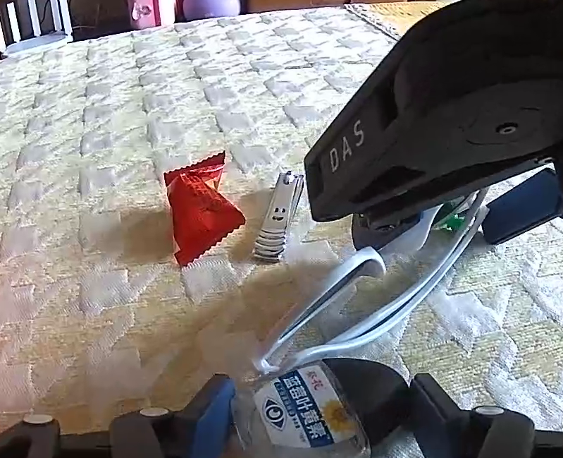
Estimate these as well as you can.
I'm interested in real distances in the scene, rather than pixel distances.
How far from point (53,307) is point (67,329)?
~1.6 centimetres
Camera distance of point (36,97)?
~38.1 centimetres
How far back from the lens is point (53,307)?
~20.3 centimetres
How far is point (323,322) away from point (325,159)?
~8.0 centimetres
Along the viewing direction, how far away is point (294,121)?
~32.1 centimetres
